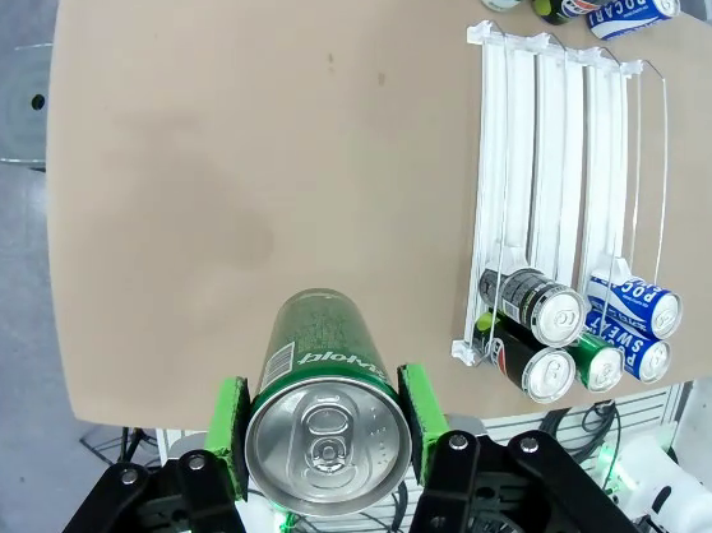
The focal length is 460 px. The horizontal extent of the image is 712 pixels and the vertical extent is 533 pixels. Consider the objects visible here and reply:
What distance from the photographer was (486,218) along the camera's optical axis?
0.504 m

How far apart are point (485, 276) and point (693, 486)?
0.662 metres

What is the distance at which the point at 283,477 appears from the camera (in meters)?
0.125

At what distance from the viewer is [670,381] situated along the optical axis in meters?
0.622

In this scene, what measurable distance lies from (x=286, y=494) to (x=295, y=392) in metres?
0.035

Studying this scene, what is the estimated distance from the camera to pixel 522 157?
497 mm

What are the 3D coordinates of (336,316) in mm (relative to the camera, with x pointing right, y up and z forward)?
(-8, -21, 190)

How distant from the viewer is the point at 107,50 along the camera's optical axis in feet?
1.341

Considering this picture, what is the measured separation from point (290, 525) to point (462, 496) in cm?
72.4

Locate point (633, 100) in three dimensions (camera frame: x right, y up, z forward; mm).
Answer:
(374, 219, 512)

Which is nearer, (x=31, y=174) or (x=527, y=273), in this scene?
(x=527, y=273)

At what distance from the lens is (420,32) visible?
458 millimetres

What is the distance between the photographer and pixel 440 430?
0.365ft

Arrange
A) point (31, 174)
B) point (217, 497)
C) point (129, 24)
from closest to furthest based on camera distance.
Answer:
point (217, 497) → point (129, 24) → point (31, 174)

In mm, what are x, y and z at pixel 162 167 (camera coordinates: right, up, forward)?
(-201, 103, 446)

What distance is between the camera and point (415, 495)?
0.743 metres

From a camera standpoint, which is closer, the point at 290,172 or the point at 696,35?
the point at 290,172

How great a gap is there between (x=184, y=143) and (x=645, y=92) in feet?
1.938

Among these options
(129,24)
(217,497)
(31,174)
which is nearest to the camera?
(217,497)

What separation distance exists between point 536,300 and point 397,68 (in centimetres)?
27.8

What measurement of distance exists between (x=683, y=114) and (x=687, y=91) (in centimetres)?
3.9

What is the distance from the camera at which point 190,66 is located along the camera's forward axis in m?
0.429
